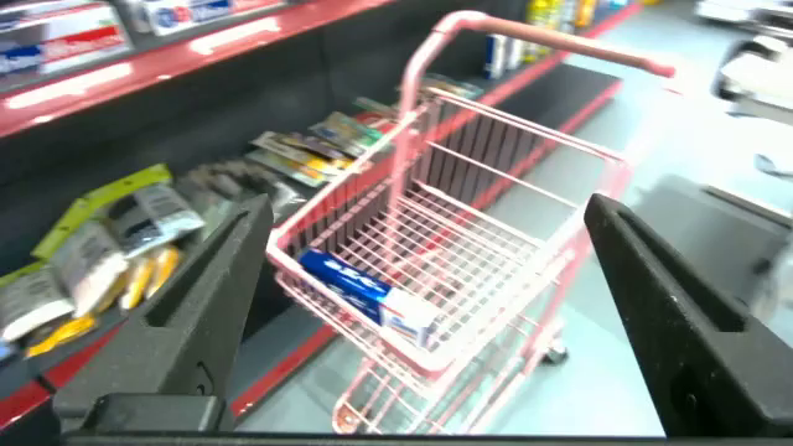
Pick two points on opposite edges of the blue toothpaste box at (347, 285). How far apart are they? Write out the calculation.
Real span ≈ 22.8 cm
Opposite edges: (300, 262), (431, 327)
Apparent span = sqrt((431 - 300)^2 + (327 - 262)^2) = 146 px
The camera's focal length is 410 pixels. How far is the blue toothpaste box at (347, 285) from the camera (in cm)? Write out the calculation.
Depth = focal length * real span / apparent span = 410 * 22.8 / 146 = 64.0 cm
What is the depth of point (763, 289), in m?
1.377
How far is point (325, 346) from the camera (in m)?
1.245
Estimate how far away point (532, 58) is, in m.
1.402
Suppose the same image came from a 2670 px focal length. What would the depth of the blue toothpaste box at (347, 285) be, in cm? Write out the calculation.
Depth = focal length * real span / apparent span = 2670 * 22.8 / 146 = 417.0 cm
